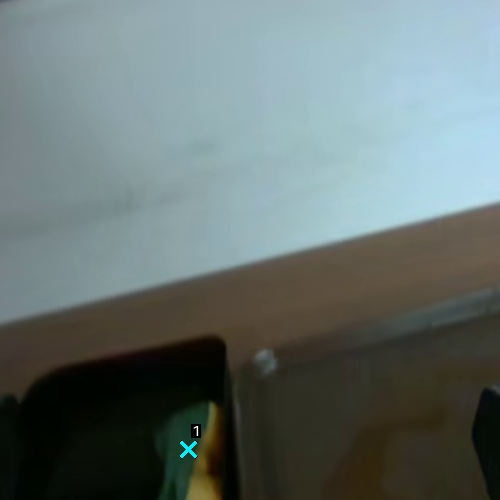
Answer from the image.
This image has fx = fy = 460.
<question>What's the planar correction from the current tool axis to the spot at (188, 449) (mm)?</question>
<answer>Left by 44 millimetres, down by 187 millimetres</answer>
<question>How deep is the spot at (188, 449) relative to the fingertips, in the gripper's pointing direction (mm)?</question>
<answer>151 millimetres</answer>
